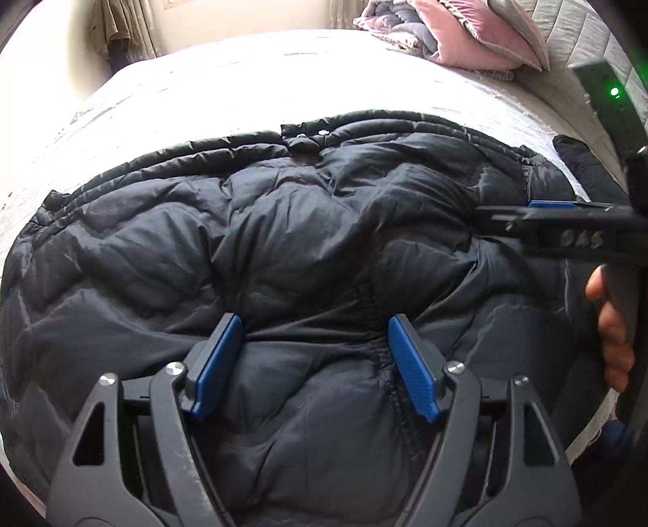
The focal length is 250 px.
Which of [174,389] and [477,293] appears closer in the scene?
[174,389]

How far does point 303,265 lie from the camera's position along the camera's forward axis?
0.109 m

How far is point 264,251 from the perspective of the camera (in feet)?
0.369

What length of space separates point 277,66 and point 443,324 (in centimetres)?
56.0

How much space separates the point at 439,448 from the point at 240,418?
0.072 meters

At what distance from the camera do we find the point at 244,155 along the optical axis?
0.562 ft

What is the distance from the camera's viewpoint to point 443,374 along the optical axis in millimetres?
69

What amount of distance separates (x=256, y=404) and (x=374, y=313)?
6.5 cm

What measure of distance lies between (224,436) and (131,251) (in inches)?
3.94

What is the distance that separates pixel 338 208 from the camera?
0.403ft

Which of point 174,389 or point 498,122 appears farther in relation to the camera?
point 498,122

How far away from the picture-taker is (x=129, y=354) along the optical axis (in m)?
0.084

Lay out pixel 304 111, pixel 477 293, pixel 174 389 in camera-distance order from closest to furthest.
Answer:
pixel 174 389
pixel 477 293
pixel 304 111

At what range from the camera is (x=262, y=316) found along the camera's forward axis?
0.109 meters

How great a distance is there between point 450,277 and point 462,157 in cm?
10.3

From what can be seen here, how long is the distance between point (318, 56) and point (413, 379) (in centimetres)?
68.0

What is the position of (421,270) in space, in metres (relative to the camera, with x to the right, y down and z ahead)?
(0.046, 0.003, 0.111)

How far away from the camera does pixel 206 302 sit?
110mm

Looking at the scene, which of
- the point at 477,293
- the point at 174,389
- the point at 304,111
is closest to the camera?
the point at 174,389

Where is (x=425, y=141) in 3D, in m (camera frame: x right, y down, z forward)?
(0.074, -0.087, 0.153)

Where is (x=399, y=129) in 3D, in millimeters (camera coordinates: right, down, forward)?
(64, -112, 181)

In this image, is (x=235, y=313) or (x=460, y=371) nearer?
(x=460, y=371)

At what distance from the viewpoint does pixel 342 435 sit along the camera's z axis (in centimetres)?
7.6
